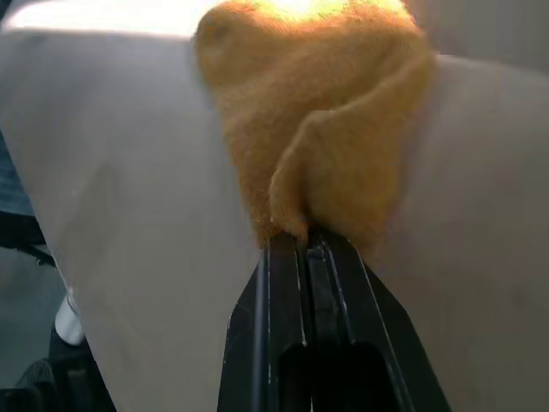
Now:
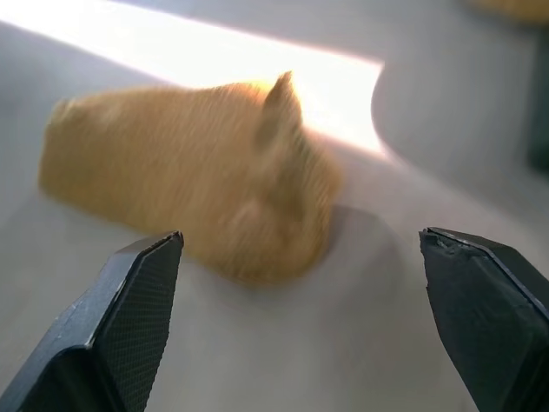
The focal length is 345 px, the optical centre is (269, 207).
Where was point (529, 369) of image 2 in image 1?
on the gripper
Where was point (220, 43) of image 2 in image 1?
out of view
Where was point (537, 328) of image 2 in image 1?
on the gripper
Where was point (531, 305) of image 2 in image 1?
on the gripper
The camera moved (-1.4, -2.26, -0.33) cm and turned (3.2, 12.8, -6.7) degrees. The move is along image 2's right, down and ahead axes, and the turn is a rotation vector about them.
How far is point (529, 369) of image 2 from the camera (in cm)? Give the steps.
Match in image 1: it moves with the camera, so can't triangulate
Depth ≈ 5.8 cm
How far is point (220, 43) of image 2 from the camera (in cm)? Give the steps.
Match in image 1: out of view, so can't triangulate
Depth ≈ 19.7 cm
